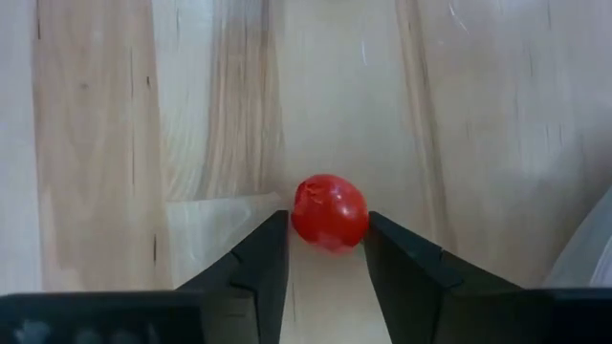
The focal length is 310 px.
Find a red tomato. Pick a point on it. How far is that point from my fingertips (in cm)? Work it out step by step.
Where the fingertips would meet: at (335, 225), depth ~ 10.9 cm
Red tomato: at (330, 220), depth ~ 9.2 cm
Ahead = object depth - fingertip depth = 9.2 - 10.9 = -1.7 cm
Right of the fingertips ~ -0.3 cm
Down from the fingertips ~ -0.4 cm
Straight-line distance = sqrt(ahead**2 + right**2 + down**2) = sqrt((-1.7)**2 + (-0.3)**2 + (-0.4)**2) = 1.8 cm
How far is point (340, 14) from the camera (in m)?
0.111
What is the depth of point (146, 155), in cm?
10.2
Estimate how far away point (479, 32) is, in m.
0.114
